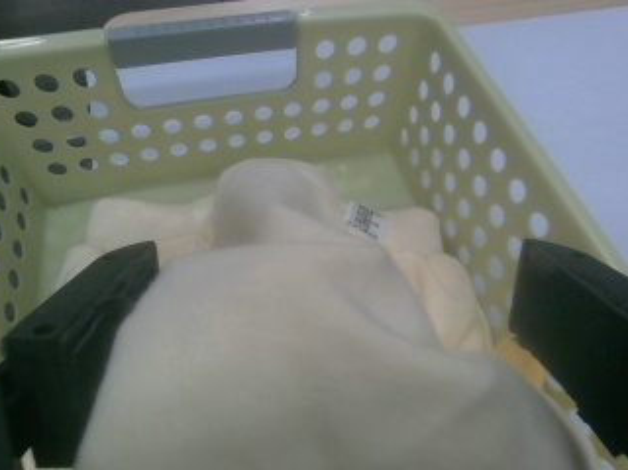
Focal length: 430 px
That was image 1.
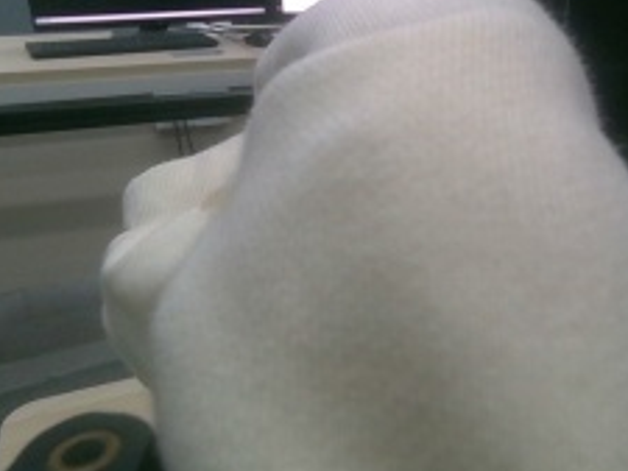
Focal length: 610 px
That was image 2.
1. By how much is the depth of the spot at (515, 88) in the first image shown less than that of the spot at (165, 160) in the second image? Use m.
1.111
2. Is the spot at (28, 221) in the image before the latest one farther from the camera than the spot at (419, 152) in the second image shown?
Yes
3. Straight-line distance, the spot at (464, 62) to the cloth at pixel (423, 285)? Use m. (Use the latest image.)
0.026
